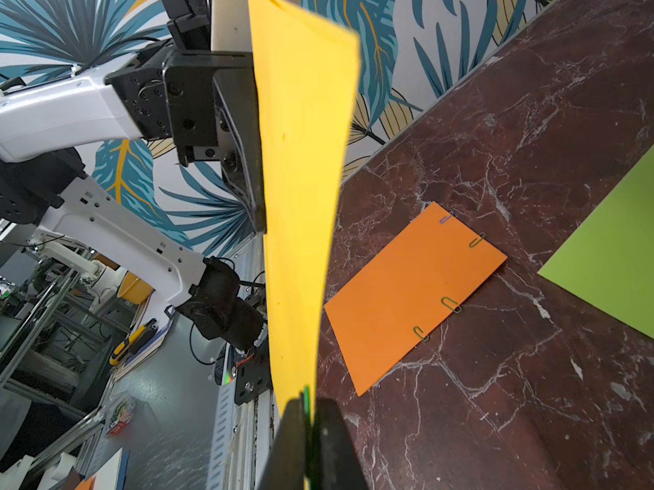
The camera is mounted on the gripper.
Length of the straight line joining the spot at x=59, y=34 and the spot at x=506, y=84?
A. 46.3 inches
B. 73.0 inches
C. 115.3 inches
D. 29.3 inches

D. 29.3 inches

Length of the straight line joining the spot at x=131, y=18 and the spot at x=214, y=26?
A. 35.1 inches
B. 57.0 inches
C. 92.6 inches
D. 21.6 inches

D. 21.6 inches

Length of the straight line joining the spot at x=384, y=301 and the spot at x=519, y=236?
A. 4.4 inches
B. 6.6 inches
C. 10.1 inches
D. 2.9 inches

B. 6.6 inches

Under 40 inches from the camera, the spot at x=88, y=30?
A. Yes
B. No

A. Yes

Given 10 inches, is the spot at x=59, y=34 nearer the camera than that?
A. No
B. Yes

A. No

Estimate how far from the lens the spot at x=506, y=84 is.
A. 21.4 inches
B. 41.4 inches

A. 21.4 inches

